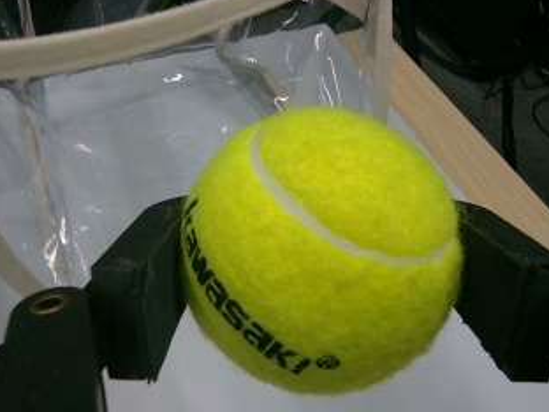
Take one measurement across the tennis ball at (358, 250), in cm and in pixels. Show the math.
Physical span ~ 5.9 cm
Edges: (182, 250), (460, 250)
Span in the image = 460 - 182 = 278 px
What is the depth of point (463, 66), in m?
1.49
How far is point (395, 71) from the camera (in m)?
0.49
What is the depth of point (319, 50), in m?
0.45
